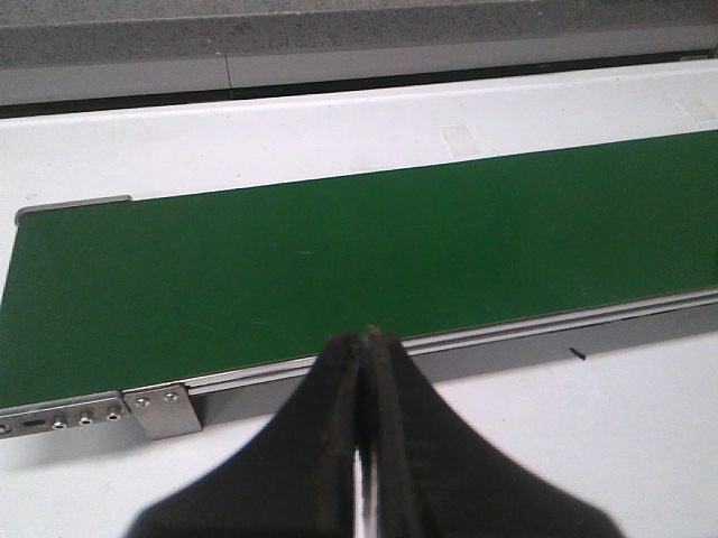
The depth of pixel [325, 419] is 8.1 centimeters.
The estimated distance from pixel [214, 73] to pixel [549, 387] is 43.4 centimeters.
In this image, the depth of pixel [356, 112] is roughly 58.9 centimeters.
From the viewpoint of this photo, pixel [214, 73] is 56.9 centimeters away.
